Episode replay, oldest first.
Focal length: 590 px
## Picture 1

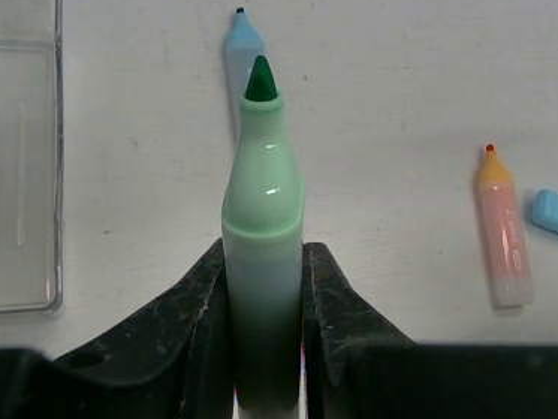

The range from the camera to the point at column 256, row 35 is 355 mm.
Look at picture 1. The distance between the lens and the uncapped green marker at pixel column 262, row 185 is 97 mm.
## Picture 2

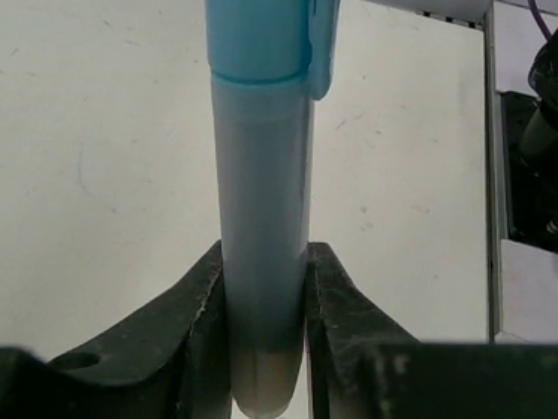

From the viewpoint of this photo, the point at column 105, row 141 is 507 mm away.
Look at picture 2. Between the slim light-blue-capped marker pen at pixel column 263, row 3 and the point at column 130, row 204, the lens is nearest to the slim light-blue-capped marker pen at pixel column 263, row 3.
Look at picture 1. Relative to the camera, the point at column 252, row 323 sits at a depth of 113 mm.
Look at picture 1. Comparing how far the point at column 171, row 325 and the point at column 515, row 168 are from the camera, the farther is the point at column 515, row 168.
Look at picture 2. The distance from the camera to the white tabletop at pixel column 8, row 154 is 482 mm.
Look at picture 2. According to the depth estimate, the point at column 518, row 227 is 498 mm from the camera.
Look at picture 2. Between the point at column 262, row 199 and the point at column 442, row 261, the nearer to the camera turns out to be the point at column 262, row 199.
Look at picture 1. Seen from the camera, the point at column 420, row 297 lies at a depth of 348 mm.
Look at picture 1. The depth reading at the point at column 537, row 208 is 370 mm.
